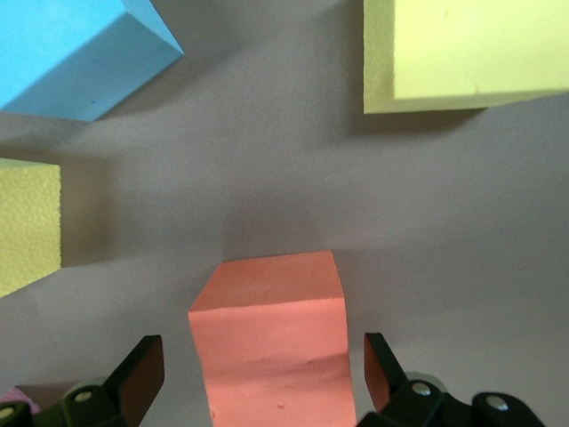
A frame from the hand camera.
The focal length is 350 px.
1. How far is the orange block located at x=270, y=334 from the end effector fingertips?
~0.036 meters
